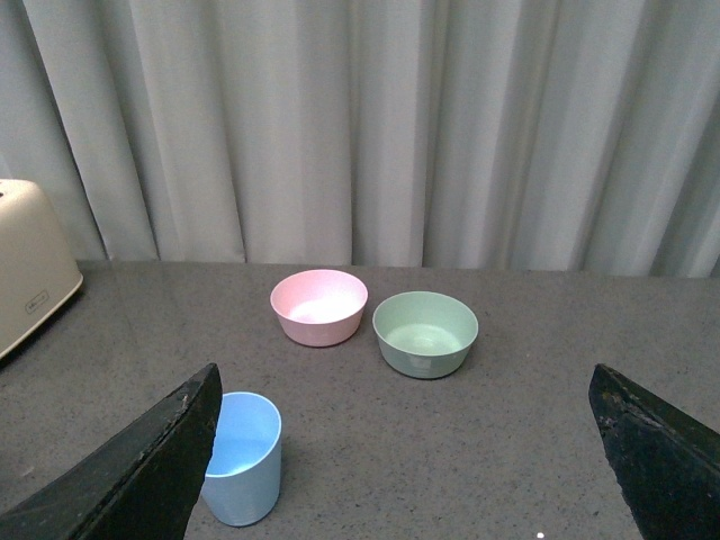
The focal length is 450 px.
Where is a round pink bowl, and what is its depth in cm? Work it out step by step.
Pixel: (318, 304)
Endpoints: (272, 307), (363, 307)
Apparent size = 363 − 272 = 91 px
Actual size ≈ 11.3 cm
Depth = focal length × actual size ÷ apparent size = 450 × 11.3 ÷ 91 = 55.9 cm
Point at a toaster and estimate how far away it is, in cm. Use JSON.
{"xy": [41, 276], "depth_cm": 56.1}
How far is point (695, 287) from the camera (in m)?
0.660
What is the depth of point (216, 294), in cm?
64.3
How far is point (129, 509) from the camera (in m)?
0.067
